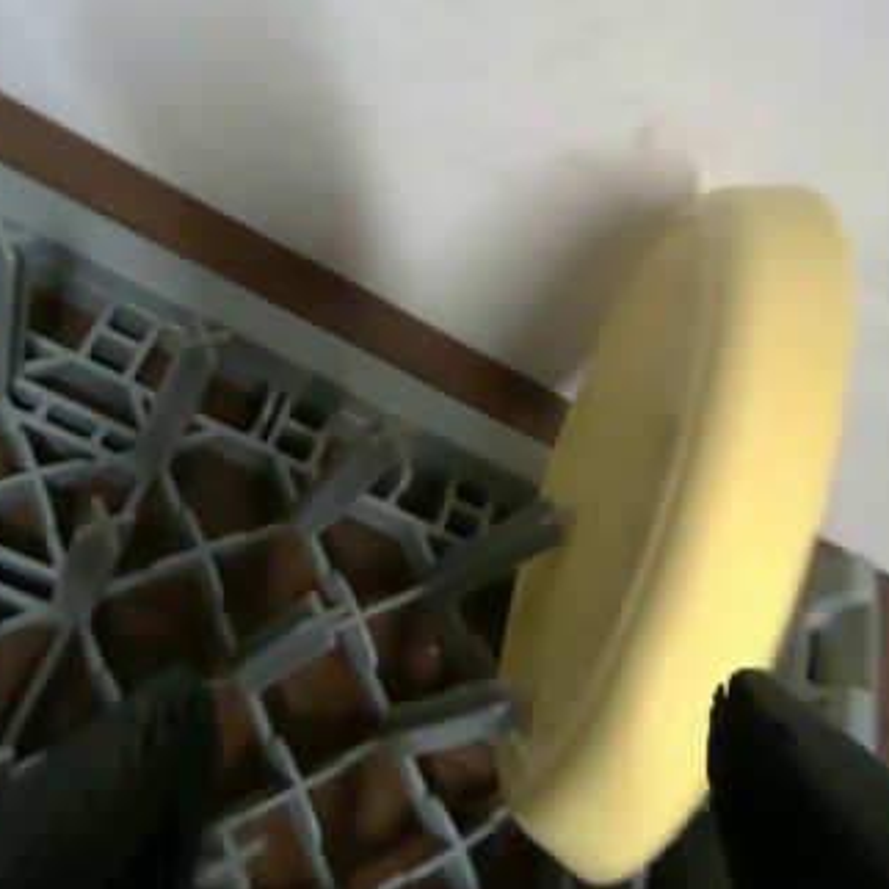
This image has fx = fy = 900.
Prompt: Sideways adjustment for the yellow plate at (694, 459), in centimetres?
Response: right: 4.7 cm

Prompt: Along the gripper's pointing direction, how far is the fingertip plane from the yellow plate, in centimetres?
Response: ~8.0 cm

